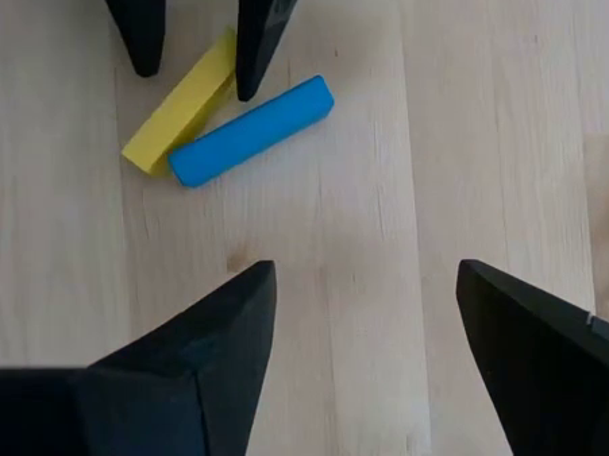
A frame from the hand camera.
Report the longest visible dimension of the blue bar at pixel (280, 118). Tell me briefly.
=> 75 mm.
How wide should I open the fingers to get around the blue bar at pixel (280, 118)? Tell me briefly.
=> Best guess: 17 mm.
